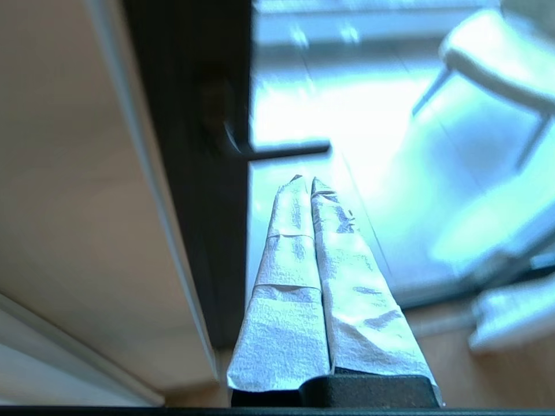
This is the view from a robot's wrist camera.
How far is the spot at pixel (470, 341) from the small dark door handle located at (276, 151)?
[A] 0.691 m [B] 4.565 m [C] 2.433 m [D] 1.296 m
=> D
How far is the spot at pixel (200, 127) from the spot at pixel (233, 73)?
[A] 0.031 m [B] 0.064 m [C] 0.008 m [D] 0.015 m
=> B
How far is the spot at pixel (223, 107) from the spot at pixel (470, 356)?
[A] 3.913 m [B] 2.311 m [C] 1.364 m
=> C
